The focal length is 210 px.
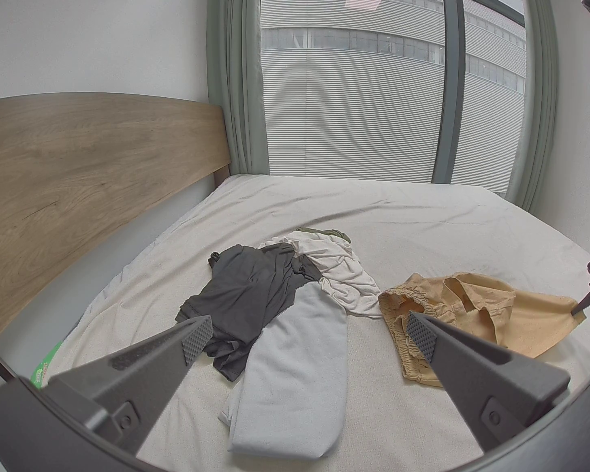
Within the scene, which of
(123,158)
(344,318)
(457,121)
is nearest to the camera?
(344,318)

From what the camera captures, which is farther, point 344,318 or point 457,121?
point 457,121

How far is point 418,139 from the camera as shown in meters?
1.34

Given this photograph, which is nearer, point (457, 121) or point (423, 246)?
point (423, 246)

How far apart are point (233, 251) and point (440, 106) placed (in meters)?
1.75

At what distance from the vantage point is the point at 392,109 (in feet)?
4.10

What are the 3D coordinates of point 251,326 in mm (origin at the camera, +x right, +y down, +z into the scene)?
(-78, 160, 358)

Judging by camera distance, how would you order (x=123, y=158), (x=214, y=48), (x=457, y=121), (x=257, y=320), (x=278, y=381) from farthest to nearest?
(x=457, y=121) → (x=214, y=48) → (x=123, y=158) → (x=257, y=320) → (x=278, y=381)

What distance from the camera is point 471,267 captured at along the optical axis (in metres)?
0.51

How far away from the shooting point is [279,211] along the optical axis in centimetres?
86.0

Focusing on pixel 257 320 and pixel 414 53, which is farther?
pixel 414 53

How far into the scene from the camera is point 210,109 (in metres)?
1.05

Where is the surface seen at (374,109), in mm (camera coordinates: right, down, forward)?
(560, -890, 1261)

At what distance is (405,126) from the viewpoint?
1301 millimetres

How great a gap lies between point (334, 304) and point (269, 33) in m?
1.66

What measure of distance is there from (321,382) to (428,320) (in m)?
0.28

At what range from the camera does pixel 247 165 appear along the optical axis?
1.37 meters

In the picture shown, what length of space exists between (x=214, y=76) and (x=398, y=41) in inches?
51.56

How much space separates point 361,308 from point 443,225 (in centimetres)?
58.5

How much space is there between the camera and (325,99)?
1.25 m

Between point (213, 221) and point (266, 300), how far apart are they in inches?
18.87

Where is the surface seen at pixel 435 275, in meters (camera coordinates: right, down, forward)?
(0.378, 0.116, 0.501)

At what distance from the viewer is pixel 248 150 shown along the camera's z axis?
51.69 inches
